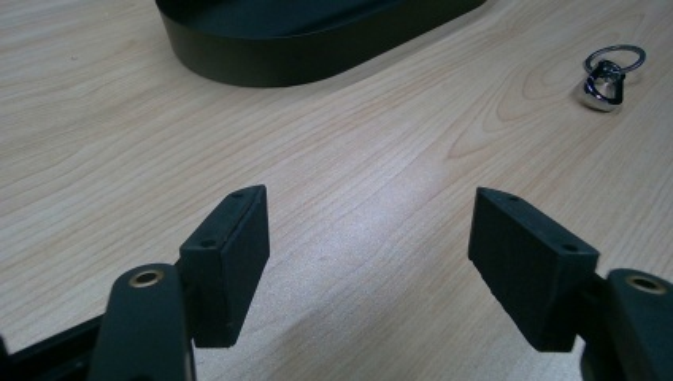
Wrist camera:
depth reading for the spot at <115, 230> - 14.5 centimeters
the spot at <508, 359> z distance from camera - 11.4 centimeters
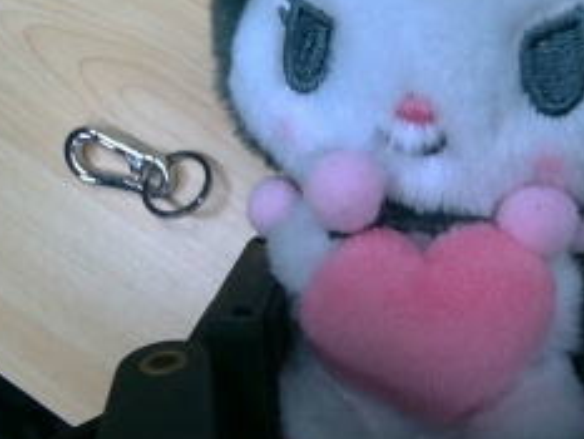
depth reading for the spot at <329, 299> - 7.3 centimeters
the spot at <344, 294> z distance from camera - 7.2 centimeters
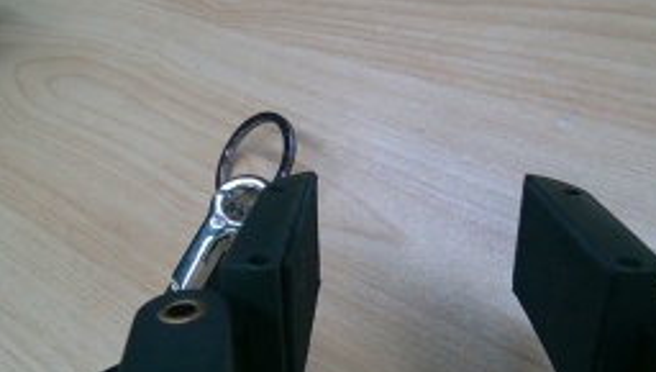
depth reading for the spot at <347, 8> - 19.0 centimeters
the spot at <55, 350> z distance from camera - 14.9 centimeters
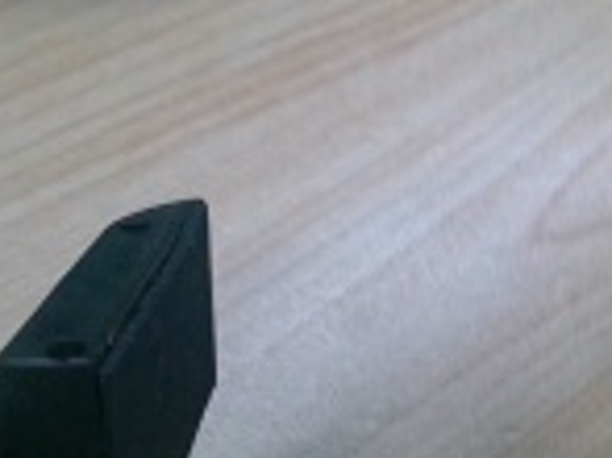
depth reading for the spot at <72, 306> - 7.8 centimeters
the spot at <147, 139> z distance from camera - 15.3 centimeters
